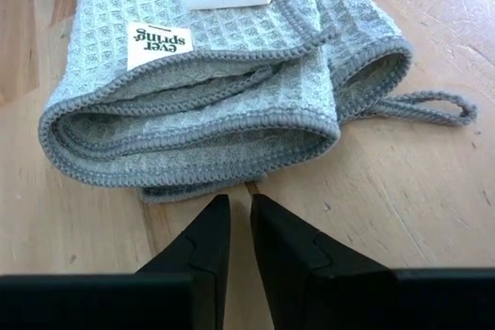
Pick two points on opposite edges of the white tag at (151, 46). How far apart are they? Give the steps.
True span: about 2.0 cm
Edge pixels: (128, 46), (192, 47)
Span in pixels = sqrt((192 - 128)^2 + (47 - 46)^2) = 64 px
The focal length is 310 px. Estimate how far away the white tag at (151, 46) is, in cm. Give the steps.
Distance from the camera = focal length * true span / span in pixels = 310 * 2.0 / 64 = 9.7 cm
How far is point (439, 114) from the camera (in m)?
0.104
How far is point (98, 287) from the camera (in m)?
0.035
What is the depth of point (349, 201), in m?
0.104
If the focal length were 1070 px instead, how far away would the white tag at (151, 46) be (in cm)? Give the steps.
Distance from the camera = focal length * true span / span in pixels = 1070 * 2.0 / 64 = 33.4 cm
